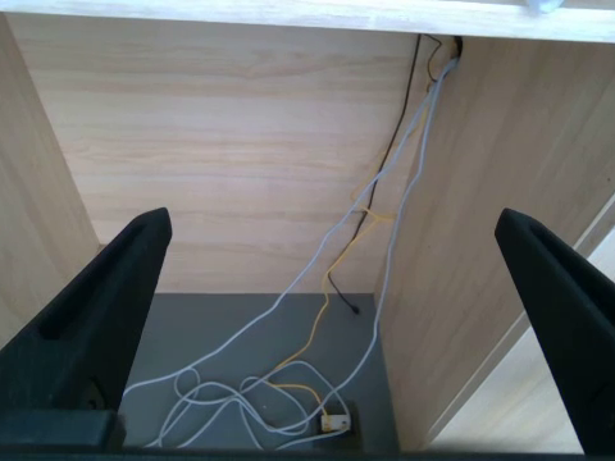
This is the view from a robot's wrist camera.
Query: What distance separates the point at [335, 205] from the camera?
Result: 1000 mm
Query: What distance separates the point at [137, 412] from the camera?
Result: 997 mm
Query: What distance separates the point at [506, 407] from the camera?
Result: 698 mm
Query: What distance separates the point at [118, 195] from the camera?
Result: 953 mm
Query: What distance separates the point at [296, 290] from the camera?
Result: 1208 mm
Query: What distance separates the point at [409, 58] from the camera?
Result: 769 mm
